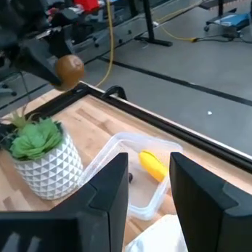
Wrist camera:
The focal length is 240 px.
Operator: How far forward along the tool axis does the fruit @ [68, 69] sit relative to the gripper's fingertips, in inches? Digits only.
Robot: 12.2
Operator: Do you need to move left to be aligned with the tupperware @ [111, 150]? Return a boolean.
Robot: True
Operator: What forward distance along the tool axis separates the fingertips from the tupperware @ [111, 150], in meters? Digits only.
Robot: 0.386
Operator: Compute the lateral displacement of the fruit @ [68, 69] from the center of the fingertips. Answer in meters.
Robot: left: 0.114
